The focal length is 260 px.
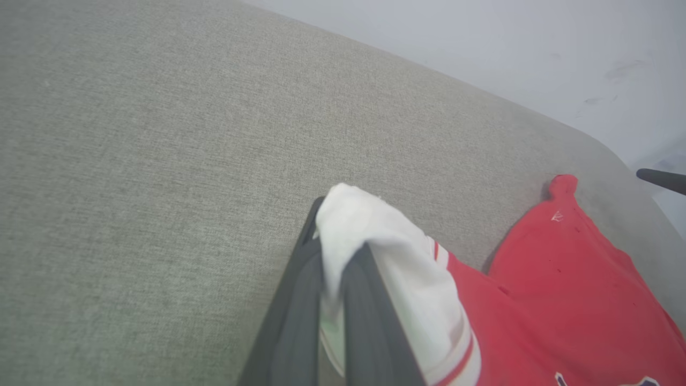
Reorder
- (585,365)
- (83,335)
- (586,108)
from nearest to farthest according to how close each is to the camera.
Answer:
(83,335) → (585,365) → (586,108)

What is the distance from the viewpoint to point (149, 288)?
0.132 meters

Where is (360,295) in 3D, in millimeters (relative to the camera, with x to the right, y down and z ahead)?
(5, 27, 64)

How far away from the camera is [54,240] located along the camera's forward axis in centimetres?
12.8

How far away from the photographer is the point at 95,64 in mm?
197

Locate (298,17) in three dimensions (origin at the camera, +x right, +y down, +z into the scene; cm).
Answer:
(-8.5, -32.9, 51.9)

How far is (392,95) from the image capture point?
0.310 meters

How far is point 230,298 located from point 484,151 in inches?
11.59

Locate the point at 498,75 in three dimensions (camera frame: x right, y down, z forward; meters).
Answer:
(0.368, -0.252, 0.610)

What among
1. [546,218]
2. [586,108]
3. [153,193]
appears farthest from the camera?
[586,108]

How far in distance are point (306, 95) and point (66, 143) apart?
0.589ft

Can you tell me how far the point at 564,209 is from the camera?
0.913ft

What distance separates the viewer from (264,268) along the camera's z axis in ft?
0.510

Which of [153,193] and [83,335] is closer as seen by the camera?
[83,335]

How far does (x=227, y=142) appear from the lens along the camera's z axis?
0.637ft

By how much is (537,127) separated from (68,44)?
0.568 m

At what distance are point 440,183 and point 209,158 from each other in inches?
7.70

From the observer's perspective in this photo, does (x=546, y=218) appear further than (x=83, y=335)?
Yes

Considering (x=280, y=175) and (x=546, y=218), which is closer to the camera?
(x=280, y=175)

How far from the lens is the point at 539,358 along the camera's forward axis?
0.607 ft

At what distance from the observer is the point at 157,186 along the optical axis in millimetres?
160

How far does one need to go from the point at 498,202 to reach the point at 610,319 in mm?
139

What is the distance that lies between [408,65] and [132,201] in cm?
35.7
